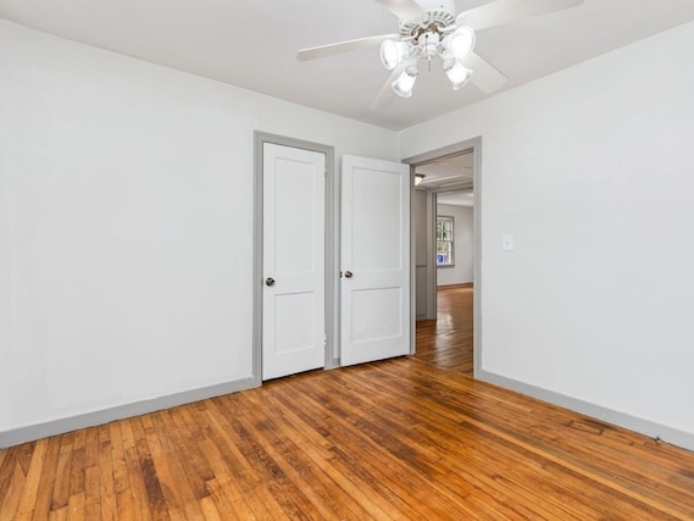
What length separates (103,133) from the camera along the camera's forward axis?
2.48m

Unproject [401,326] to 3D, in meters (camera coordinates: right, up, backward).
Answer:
(0.59, -0.70, -3.98)

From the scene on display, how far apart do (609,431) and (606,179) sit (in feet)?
5.31

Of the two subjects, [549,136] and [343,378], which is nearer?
[549,136]

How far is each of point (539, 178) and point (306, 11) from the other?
2013 millimetres

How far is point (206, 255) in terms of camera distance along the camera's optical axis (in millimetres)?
2883

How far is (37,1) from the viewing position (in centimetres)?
202

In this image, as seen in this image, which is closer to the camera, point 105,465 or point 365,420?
point 105,465

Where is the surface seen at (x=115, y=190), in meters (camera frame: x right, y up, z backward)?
(-1.55, 0.47, -2.52)

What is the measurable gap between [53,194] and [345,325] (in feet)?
7.96

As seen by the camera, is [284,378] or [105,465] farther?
[284,378]

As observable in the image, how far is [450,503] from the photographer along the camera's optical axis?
1653 mm

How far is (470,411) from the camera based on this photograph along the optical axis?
260 cm

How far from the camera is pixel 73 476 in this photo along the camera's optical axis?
75.0 inches

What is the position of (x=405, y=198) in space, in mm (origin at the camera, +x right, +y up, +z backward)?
(627, 666, -3977)

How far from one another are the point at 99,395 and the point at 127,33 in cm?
229

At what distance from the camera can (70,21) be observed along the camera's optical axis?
2187 millimetres

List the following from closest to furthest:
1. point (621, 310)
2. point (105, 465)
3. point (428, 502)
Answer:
point (428, 502), point (105, 465), point (621, 310)

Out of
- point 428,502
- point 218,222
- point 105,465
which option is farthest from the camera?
point 218,222

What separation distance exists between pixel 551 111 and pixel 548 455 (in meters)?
2.33

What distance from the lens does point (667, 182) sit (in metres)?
2.19

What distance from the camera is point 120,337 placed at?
2.54 metres

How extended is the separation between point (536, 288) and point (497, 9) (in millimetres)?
2081
